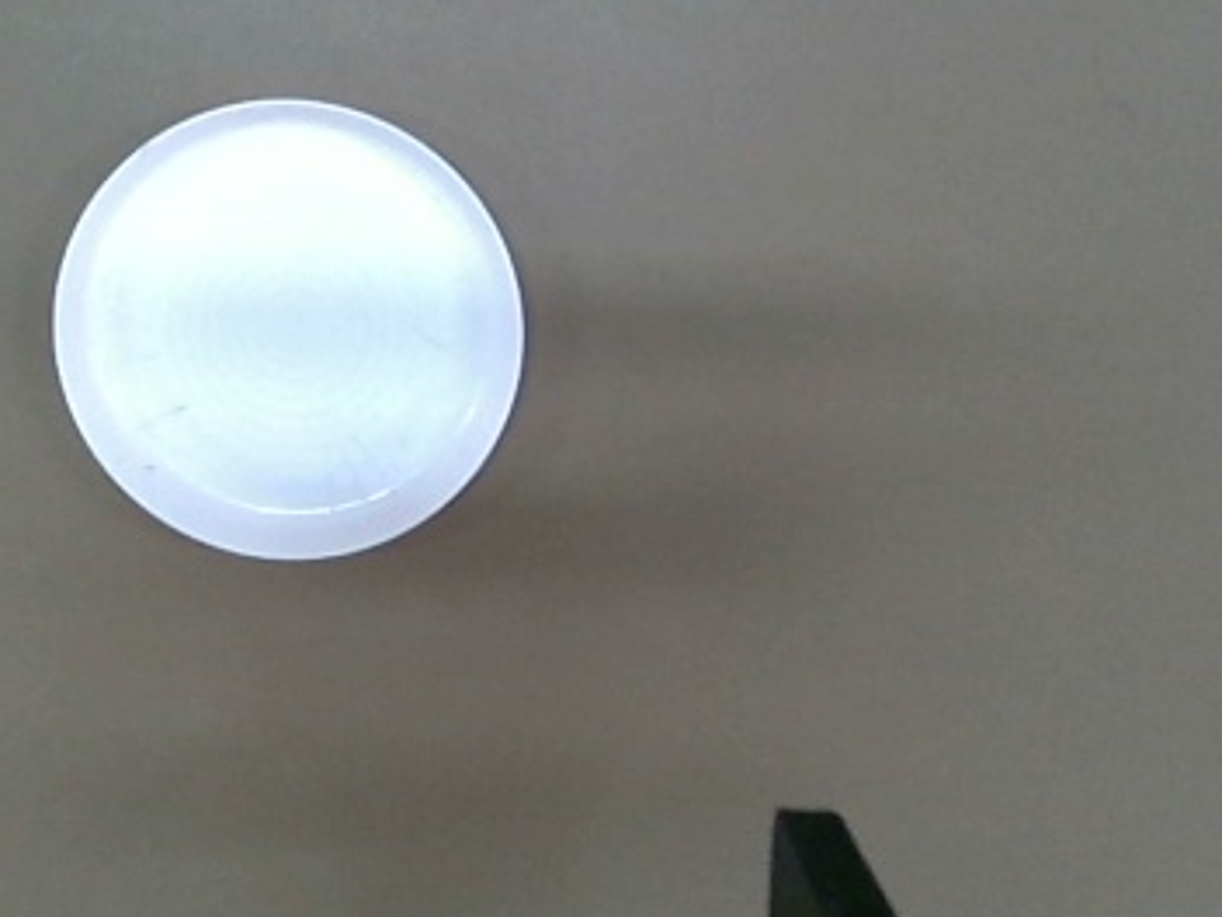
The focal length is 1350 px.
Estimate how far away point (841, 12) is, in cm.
52.3
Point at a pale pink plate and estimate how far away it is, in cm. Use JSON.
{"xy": [293, 324], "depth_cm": 54.0}
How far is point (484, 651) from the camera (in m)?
0.571
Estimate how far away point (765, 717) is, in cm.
57.8
